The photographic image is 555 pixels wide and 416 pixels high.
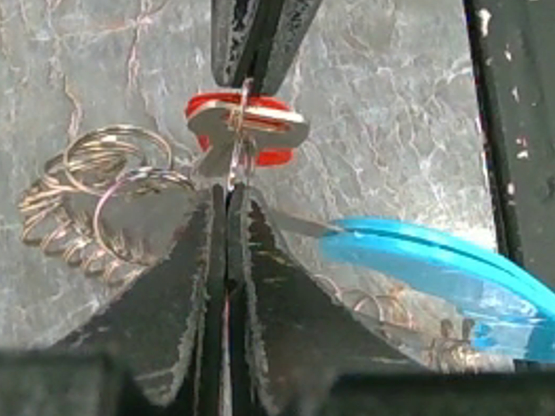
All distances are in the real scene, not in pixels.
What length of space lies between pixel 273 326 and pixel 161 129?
25.7cm

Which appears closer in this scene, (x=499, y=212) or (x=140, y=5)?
(x=499, y=212)

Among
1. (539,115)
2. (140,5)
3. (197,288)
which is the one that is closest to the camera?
(197,288)

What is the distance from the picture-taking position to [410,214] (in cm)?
32.1

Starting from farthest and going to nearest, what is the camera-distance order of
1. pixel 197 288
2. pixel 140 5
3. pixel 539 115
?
pixel 140 5 → pixel 539 115 → pixel 197 288

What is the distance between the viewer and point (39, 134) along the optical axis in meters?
0.341

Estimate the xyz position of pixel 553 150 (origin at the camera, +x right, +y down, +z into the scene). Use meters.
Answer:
(0.106, -0.022, 0.322)

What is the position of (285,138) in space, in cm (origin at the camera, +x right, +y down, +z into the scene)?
(0.2, -1.4, 16.5)

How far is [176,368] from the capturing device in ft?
0.247

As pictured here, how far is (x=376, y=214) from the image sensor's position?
32.3cm

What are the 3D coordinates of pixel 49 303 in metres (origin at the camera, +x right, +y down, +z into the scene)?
(-0.088, 0.036, 0.322)

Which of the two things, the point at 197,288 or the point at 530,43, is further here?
the point at 530,43

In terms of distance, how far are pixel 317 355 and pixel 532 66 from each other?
0.912ft

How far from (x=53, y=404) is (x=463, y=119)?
1.019 ft

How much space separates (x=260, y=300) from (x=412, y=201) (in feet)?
0.761

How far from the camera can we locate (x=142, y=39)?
350 millimetres

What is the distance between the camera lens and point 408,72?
0.337m

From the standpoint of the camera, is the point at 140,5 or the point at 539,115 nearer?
the point at 539,115

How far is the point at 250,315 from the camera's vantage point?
0.094 metres

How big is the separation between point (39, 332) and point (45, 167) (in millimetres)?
65

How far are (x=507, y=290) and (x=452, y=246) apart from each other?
20mm

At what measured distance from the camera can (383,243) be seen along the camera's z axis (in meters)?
0.165

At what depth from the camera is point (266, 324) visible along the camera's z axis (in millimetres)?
91
